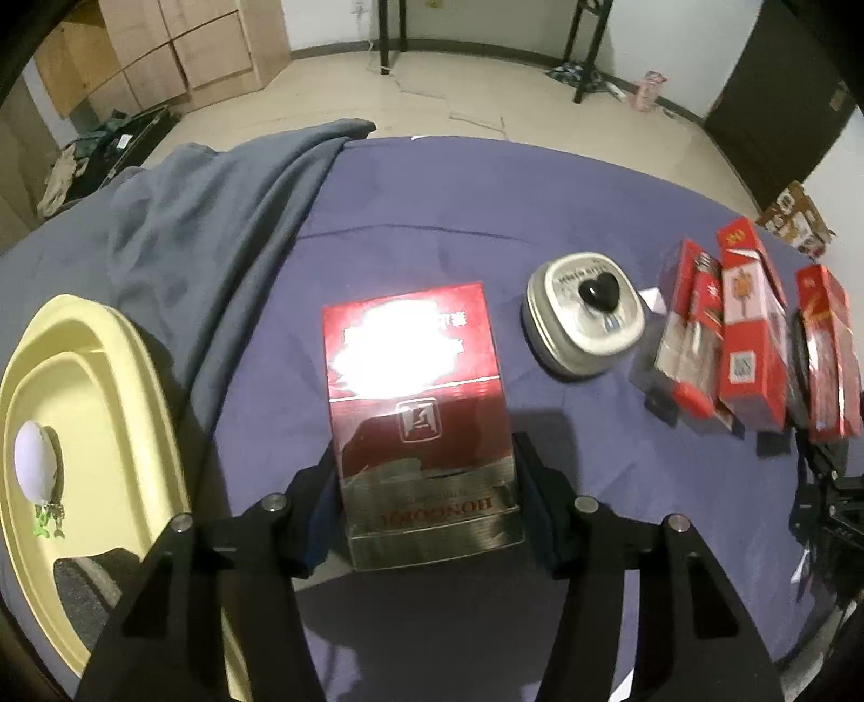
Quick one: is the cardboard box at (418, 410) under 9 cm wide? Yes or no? yes
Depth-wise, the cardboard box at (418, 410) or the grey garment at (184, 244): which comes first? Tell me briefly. The cardboard box, it seems.
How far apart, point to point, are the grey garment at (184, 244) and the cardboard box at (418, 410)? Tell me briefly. Around 16.3 cm, point to point.
